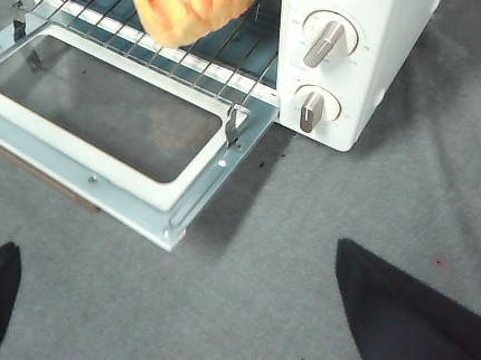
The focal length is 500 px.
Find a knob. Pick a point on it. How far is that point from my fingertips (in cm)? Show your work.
Where the fingertips would meet: at (181, 257), depth ≈ 12.3 cm
Knob: at (333, 31), depth ≈ 31.1 cm
Ahead = object depth - fingertip depth = 31.1 - 12.3 = 18.8 cm
Right of the fingertips ≈ 9.5 cm
Down from the fingertips ≈ -9.4 cm
Total distance = √(ahead² + right² + down²) = √(18.8² + 9.5² + (-9.4)²) = 23.1 cm
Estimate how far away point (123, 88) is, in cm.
52.3
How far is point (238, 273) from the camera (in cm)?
40.2
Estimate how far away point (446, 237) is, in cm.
39.8
